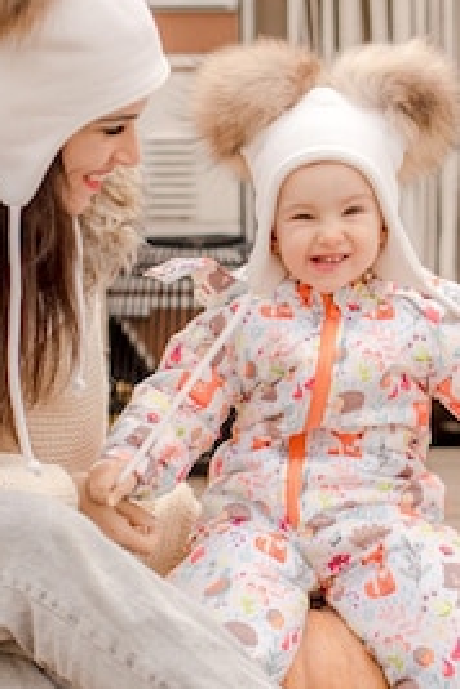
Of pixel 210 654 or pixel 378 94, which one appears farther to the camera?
pixel 378 94

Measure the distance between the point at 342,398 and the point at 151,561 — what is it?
0.42m

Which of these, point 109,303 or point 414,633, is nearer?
point 414,633

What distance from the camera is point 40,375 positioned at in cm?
290

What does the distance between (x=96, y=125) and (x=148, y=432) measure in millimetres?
461

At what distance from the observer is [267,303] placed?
3.14 m

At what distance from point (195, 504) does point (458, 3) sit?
3704mm

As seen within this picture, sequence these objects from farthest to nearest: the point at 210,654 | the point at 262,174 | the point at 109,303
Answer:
the point at 109,303 > the point at 262,174 > the point at 210,654

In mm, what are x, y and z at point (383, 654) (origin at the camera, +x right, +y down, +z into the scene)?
(198, 399, 2925)

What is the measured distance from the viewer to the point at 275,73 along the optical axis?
3.11 meters

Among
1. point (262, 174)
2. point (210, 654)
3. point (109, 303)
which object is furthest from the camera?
point (109, 303)

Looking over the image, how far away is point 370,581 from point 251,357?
354 mm

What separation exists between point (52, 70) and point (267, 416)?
0.64 meters

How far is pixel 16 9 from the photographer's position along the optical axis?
2662mm

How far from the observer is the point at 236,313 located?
3133mm

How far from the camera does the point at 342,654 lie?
293 cm

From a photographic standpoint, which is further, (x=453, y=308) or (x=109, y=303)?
(x=109, y=303)

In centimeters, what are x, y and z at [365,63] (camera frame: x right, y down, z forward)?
(19, -39, 313)

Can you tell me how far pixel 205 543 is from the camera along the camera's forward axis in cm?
304

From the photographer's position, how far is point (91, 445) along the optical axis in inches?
123

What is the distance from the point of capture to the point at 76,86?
2717 millimetres

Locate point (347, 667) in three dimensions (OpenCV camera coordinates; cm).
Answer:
(15, 42, 292)

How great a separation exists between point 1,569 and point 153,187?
3.74 metres
